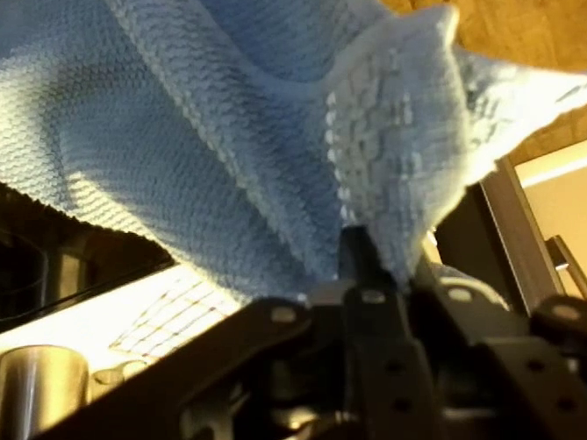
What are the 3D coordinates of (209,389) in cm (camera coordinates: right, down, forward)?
(-1.3, 2.7, 10.1)

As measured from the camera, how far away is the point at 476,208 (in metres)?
1.295

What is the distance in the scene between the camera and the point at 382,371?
98 millimetres

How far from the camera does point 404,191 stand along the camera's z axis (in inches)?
5.60

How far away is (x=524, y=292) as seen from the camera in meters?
1.171

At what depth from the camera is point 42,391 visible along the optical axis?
84.1 centimetres

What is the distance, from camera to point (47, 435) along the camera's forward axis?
0.090 meters

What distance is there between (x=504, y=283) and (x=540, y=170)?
118.5 cm

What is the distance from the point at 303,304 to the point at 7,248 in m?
0.806

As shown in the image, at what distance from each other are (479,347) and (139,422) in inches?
2.16

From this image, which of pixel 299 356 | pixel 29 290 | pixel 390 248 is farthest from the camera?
pixel 29 290

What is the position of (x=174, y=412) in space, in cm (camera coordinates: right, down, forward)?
(-1.8, 2.8, 9.4)

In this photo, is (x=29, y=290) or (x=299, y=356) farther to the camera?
(x=29, y=290)

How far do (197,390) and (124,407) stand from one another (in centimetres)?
1.1

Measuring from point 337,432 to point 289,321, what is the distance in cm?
3.0

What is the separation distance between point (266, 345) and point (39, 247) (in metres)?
0.823

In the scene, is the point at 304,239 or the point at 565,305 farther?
the point at 304,239

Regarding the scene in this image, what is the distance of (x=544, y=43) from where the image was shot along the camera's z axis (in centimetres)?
181.2

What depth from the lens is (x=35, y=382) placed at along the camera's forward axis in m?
0.839

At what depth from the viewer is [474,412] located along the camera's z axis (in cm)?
10.3

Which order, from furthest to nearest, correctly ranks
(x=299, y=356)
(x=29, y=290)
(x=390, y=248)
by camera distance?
(x=29, y=290) → (x=390, y=248) → (x=299, y=356)

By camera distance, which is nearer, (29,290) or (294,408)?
(294,408)

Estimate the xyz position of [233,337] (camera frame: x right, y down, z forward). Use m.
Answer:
(-0.011, 0.021, 0.115)
